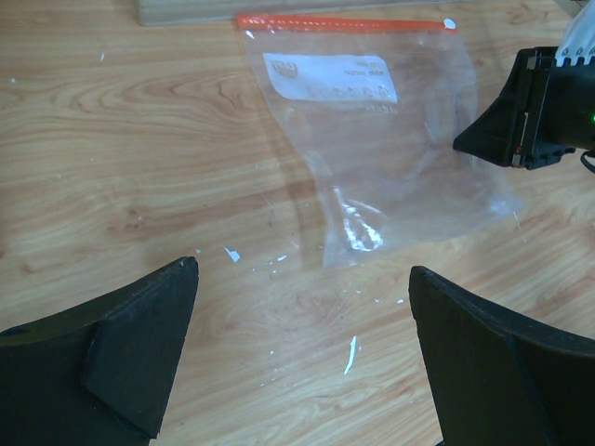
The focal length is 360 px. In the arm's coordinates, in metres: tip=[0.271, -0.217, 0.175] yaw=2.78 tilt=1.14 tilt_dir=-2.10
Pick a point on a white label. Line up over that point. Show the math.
White label: at (348, 78)
Spot straight below the gripper: (235, 291)
Offset right in the picture: about 0.098 m
Offset up in the picture: about 0.218 m
Picture right, in the arm's axes = (cos(yaw), sin(yaw)) = (cos(2.78), sin(2.78)) = (-0.935, 0.354)
Picture up, in the arm's axes = (-sin(yaw), cos(yaw)) = (-0.354, -0.935)
Move = offset right * picture right + offset up * picture up = 0.098 * (-0.935, 0.354) + 0.218 * (-0.354, -0.935) = (-0.169, -0.169) m
New position = tip + move = (0.271, -0.217) + (-0.169, -0.169) = (0.102, -0.386) m
Length of the move = sqrt((-0.169)^2 + (-0.169)^2) = 0.239 m
Lined up before the move (within 0.02 m)? 0.239 >= 0.02, so no
